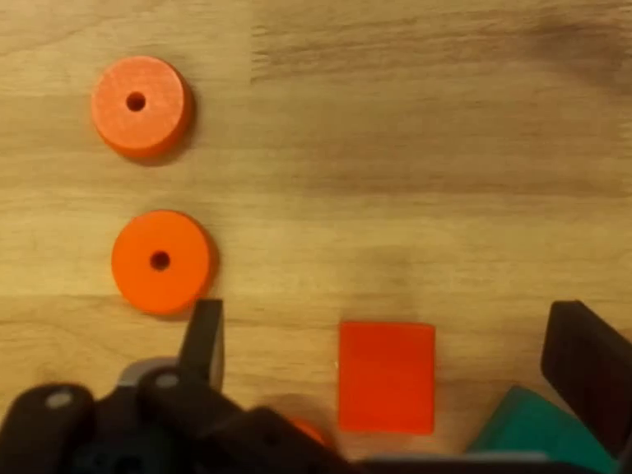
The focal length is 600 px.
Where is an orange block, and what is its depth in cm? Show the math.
Position in the image: (387, 375)
Opposite edges: (385, 431), (387, 322)
Apparent span = √((387 - 385)² + (431 - 322)²) = 109 px
Actual span ≈ 3.2 cm
Distance = focal length · actual span / apparent span = 600 · 3.2 / 109 = 17.6 cm
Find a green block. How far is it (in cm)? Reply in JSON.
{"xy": [529, 425], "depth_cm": 17.4}
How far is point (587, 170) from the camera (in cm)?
20.9
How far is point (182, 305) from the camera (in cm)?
20.9
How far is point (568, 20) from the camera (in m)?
0.215
